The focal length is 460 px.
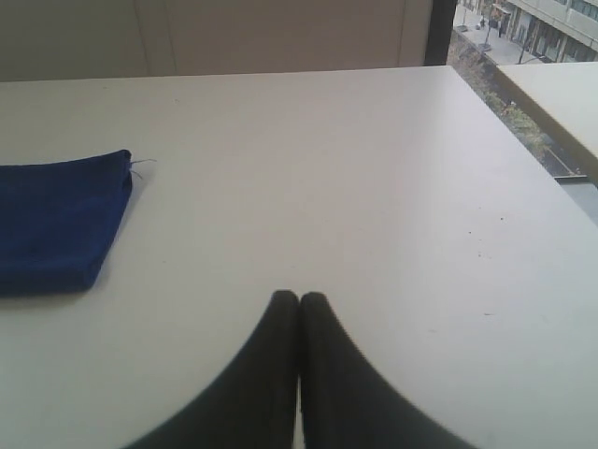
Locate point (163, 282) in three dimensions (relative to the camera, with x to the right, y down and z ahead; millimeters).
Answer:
(-101, 58, 349)

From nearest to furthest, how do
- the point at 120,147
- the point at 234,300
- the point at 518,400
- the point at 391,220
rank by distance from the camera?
the point at 518,400
the point at 234,300
the point at 391,220
the point at 120,147

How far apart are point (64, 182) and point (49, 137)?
12.9 centimetres

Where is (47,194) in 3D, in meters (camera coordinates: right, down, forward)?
(-0.237, -0.011, 0.439)

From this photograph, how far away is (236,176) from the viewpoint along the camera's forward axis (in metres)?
0.47

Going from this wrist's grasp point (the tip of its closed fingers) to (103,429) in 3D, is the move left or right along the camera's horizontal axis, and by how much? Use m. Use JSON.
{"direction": "left", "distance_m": 0.107}

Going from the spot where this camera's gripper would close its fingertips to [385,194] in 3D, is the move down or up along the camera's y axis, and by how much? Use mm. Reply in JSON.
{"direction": "up", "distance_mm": 43}

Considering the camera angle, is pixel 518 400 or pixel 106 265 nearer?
pixel 518 400

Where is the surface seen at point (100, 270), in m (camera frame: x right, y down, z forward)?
(-0.154, 0.051, 0.361)

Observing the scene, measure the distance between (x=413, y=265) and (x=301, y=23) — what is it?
2.640ft

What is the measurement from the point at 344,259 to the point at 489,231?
12.8 centimetres

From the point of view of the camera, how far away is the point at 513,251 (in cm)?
36.9

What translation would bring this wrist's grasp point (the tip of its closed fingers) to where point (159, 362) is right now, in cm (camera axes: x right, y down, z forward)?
(-8.6, 6.6, 17.1)

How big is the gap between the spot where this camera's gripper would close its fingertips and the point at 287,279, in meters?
0.23

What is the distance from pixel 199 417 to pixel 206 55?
3.462ft

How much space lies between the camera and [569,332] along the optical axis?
11.95 inches

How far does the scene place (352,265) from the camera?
1.176 ft

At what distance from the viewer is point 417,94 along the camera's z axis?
0.63 metres

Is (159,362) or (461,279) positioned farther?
(461,279)

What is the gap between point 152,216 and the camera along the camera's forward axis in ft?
1.36

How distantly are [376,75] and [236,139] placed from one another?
0.891 feet

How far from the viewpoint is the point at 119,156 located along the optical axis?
0.46 metres

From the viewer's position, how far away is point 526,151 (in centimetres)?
49.8

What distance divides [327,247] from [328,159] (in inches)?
5.63

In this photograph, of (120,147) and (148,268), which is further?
(120,147)

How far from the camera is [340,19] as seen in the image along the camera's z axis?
1027 mm

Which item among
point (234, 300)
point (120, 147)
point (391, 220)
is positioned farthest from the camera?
point (120, 147)
